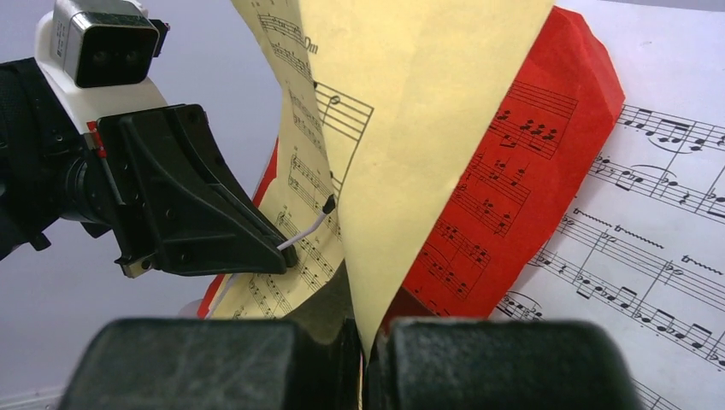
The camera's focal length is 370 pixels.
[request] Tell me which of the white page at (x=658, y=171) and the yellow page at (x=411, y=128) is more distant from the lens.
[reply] The white page.
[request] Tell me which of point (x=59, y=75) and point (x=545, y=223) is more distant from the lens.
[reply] Point (x=59, y=75).
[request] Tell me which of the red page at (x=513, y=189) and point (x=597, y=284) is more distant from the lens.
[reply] The red page at (x=513, y=189).
